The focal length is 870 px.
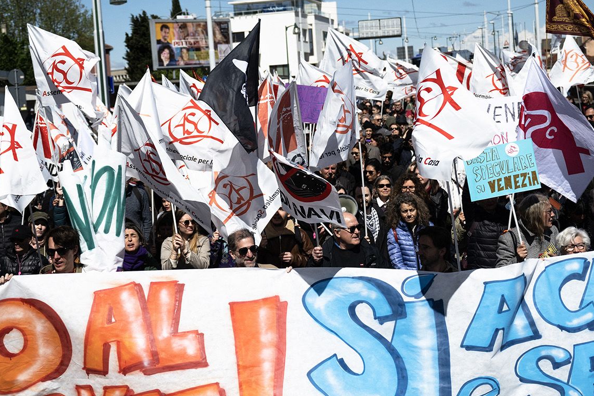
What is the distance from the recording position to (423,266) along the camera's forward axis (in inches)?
252

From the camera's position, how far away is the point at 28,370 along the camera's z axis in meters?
4.55

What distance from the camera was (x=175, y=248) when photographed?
285 inches

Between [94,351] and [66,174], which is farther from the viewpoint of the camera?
[66,174]

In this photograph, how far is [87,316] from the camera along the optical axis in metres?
4.54

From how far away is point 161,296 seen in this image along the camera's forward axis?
4570 millimetres

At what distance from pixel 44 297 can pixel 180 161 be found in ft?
5.65

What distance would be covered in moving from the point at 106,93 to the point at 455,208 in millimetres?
20410

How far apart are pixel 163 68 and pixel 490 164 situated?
6047 centimetres

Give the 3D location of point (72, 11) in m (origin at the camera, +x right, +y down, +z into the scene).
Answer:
(-18.55, -15.44, 72.13)

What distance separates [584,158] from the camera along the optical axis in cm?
597

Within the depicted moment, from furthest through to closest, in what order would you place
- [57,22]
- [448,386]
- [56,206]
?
[57,22], [56,206], [448,386]

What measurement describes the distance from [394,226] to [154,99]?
7.31 ft

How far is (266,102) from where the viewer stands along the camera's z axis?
9933 millimetres

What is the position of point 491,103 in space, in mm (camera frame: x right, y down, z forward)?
(1474, -718, 6567)

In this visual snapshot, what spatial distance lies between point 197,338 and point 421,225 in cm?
308

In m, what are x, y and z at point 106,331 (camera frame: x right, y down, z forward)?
(-0.99, 0.69, 4.53)

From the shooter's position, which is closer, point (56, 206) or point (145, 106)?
point (145, 106)

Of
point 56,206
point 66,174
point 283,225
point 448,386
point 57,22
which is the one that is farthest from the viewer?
point 57,22

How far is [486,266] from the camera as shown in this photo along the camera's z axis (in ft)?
22.5

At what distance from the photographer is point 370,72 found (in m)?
14.9

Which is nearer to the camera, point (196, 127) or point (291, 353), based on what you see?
point (291, 353)

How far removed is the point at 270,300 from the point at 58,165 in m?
6.68
